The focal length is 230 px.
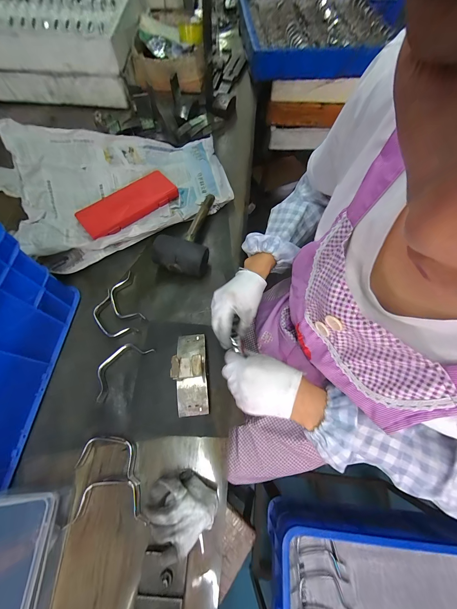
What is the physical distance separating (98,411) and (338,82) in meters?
1.380

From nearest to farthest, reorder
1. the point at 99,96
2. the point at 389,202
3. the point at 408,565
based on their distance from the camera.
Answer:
the point at 389,202, the point at 408,565, the point at 99,96

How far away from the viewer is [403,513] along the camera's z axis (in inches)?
23.19

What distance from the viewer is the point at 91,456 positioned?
404 millimetres

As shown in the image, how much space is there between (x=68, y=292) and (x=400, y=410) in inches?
22.90

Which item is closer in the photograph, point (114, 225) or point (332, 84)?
point (114, 225)

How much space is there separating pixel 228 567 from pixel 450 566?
516 millimetres

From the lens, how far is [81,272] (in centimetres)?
53.7

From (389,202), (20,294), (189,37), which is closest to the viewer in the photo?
(389,202)

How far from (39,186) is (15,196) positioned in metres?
0.140

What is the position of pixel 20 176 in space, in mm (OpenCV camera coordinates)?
(-490, -303, 555)

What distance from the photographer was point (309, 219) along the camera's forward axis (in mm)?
414

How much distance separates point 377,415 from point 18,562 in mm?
589

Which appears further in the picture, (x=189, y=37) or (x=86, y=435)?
(x=189, y=37)

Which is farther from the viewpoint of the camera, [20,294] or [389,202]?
[20,294]

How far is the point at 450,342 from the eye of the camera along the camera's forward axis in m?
0.189

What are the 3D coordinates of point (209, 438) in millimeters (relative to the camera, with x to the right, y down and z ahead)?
(-34, 237, 414)

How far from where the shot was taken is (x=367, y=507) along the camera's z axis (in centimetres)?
62.9

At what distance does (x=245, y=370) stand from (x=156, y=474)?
0.855 ft

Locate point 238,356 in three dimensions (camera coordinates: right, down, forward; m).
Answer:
(0.015, 0.076, 0.344)

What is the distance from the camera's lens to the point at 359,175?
0.230 meters

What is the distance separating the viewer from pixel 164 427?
1.378 feet

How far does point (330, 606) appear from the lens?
18.92 inches
